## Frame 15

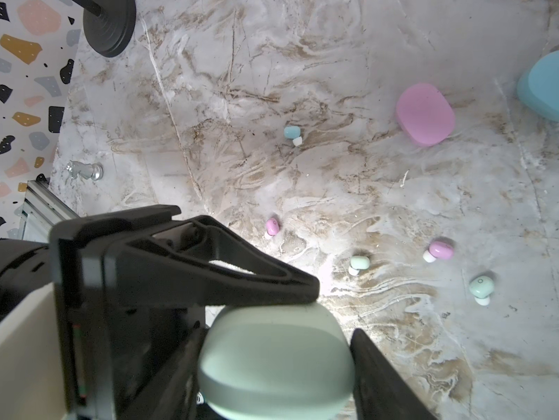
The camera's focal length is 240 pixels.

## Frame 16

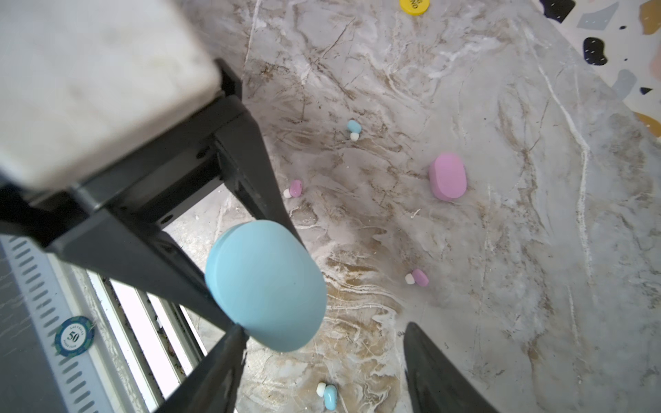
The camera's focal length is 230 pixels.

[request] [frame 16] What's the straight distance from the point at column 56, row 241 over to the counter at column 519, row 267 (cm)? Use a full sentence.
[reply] The 3D distance between the point at column 56, row 241 and the counter at column 519, row 267 comes to 42.6 cm.
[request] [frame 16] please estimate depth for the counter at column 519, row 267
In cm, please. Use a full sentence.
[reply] The distance from the camera to the counter at column 519, row 267 is 31.1 cm.
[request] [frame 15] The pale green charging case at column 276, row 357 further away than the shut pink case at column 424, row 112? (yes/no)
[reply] No.
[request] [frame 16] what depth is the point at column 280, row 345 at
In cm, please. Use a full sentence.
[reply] The range from the camera to the point at column 280, row 345 is 10.4 cm.
